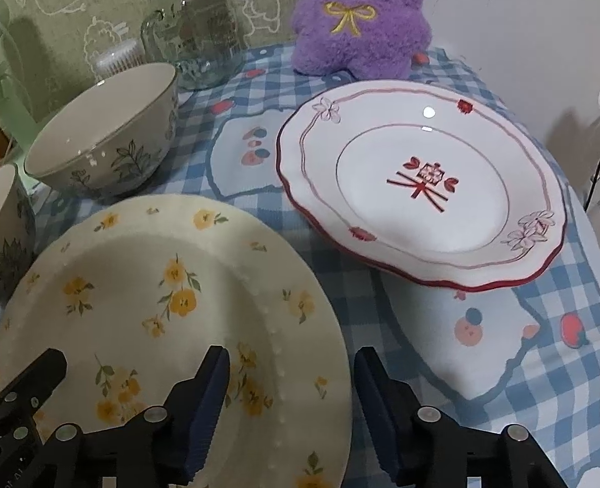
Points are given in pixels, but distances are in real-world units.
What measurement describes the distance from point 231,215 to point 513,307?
0.505 ft

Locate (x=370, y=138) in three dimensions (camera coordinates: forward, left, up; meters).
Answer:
(0.207, -0.049, 0.074)

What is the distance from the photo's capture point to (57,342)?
0.403 feet

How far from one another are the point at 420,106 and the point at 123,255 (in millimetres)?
223

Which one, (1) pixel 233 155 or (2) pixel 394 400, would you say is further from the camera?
(1) pixel 233 155

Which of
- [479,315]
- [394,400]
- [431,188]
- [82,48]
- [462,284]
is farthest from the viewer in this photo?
[82,48]

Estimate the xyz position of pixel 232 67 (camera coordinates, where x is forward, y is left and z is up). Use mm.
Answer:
(297, 71, 196)

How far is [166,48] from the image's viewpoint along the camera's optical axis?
0.800 feet

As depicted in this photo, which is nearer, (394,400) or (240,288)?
(394,400)

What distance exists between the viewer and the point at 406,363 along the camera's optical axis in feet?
0.42

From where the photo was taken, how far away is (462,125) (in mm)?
199

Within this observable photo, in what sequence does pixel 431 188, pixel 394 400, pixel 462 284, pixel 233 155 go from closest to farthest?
pixel 394 400 → pixel 462 284 → pixel 431 188 → pixel 233 155

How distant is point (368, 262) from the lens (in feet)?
0.41

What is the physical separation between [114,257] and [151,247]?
24 millimetres

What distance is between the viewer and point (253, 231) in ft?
0.45

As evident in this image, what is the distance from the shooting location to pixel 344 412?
0.09 meters

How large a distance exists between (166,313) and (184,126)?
0.19 metres

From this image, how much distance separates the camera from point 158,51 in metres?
0.25

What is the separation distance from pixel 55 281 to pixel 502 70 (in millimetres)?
576

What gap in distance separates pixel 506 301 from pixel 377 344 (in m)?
0.08

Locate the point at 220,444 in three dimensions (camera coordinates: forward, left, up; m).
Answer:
(0.105, 0.032, -0.081)

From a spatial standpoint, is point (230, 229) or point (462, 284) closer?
point (462, 284)

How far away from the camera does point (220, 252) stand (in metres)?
0.13
